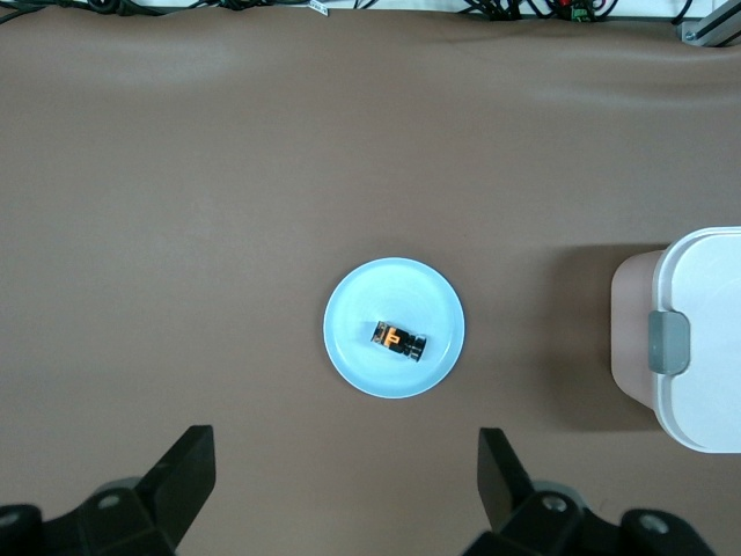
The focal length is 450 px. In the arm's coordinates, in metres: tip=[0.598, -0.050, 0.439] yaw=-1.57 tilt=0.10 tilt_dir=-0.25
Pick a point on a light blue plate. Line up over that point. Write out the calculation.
Light blue plate: at (353, 314)
Spot straight below the gripper: (359, 333)
Gap right in the picture ≈ -0.007 m
Gap up in the picture ≈ 0.026 m
Picture right, in the arm's axes = (cos(yaw), sin(yaw)) = (cos(-1.57), sin(-1.57)) = (0.001, -1.000)
Picture up, in the arm's axes = (-sin(yaw), cos(yaw)) = (1.000, 0.001)
Move = gap right · picture right + gap up · picture up = -0.007 · (0.001, -1.000) + 0.026 · (1.000, 0.001) = (0.026, 0.007) m
New position = tip + move = (0.598, -0.050) + (0.026, 0.007) = (0.624, -0.043) m
Distance to move = √(0.026² + 0.007²) = 0.027 m
Lined up already (within 0.02 m)? 0.027 ≥ 0.02, so no
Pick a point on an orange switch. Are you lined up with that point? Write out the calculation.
Orange switch: at (400, 338)
Spot straight below the gripper: (359, 333)
Gap right in the picture ≈ 0.052 m
Gap up in the picture ≈ -0.004 m
Picture right, in the arm's axes = (cos(yaw), sin(yaw)) = (cos(-1.57), sin(-1.57)) = (0.001, -1.000)
Picture up, in the arm's axes = (-sin(yaw), cos(yaw)) = (1.000, 0.001)
Move = gap right · picture right + gap up · picture up = 0.052 · (0.001, -1.000) + (-0.004) · (1.000, 0.001) = (-0.004, -0.052) m
New position = tip + move = (0.598, -0.050) + (-0.004, -0.052) = (0.594, -0.102) m
Distance to move = √((-0.004)² + (-0.052)²) = 0.052 m
Lined up (within 0.02 m)? 0.052 ≥ 0.02, so no
